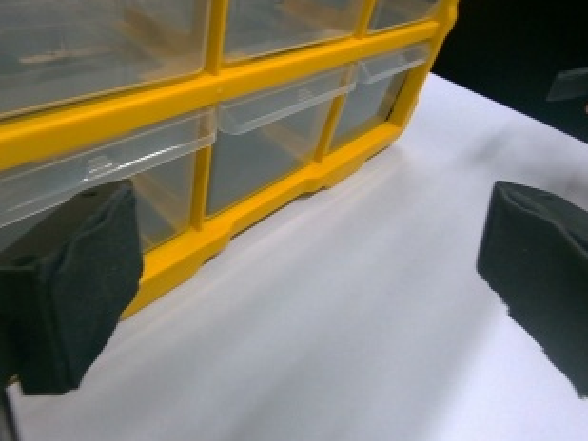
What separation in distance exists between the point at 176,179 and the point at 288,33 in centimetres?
9.3

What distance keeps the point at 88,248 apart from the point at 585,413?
0.282 m

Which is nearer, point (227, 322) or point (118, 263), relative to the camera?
point (118, 263)

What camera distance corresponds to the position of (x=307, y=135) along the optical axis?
0.288m

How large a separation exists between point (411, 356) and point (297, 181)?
13.9 centimetres

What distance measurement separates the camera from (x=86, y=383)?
18.7 centimetres

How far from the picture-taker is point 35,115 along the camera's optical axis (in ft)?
0.425

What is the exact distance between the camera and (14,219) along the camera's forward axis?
0.130 metres

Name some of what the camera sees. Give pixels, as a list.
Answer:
- bottom-row drawer (69,194)

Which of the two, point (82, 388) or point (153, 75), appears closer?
point (153, 75)

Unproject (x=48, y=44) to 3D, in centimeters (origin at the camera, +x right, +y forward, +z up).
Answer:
(-7.5, 12.3, 5.4)

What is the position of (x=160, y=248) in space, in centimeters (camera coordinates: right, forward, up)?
(-7.3, 22.4, -1.5)

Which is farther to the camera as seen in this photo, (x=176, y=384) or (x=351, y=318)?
(x=351, y=318)

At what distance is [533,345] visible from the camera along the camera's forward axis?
0.884ft

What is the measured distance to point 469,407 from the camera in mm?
225

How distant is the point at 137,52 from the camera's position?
147mm

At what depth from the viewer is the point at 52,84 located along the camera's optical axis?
5.09 inches

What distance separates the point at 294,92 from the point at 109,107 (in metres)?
0.108
